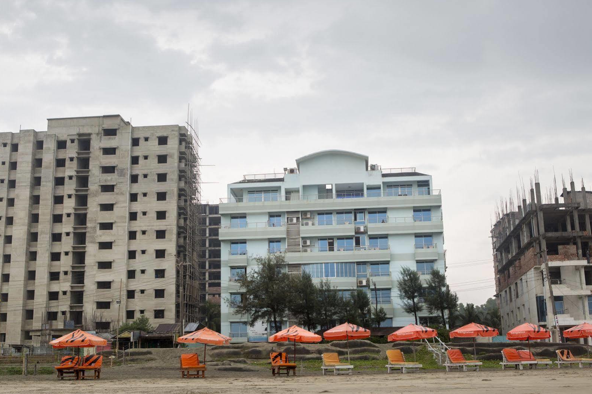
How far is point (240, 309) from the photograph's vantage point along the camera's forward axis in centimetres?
6135

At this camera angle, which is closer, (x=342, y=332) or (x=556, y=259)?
(x=342, y=332)

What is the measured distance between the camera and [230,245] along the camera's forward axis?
75.4m

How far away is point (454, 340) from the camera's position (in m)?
57.2

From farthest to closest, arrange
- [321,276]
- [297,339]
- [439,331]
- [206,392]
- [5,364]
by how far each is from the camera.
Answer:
[321,276] → [439,331] → [5,364] → [297,339] → [206,392]

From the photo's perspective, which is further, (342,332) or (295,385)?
(342,332)

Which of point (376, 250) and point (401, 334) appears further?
point (376, 250)

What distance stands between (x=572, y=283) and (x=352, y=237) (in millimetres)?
24301

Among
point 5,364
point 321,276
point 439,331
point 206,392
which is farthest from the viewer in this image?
point 321,276

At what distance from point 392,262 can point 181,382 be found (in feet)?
161

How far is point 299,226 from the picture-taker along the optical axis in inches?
2929

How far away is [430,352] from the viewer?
1569 inches

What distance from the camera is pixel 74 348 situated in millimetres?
51048

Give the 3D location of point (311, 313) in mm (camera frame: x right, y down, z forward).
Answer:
(1572, 11890, 62529)

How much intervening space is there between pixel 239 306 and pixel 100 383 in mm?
36892

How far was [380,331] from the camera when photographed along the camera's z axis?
66.9 metres

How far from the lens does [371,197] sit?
75.3 meters

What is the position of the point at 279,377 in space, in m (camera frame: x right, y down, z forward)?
(-0.80, 8.72, 29.58)

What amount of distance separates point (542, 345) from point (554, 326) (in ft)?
45.9

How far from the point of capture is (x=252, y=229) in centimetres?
7431

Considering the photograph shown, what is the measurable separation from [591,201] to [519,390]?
60.5 m

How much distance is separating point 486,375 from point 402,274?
41.4 meters

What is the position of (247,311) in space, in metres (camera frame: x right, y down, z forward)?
(-4.86, 11.43, 61.20)
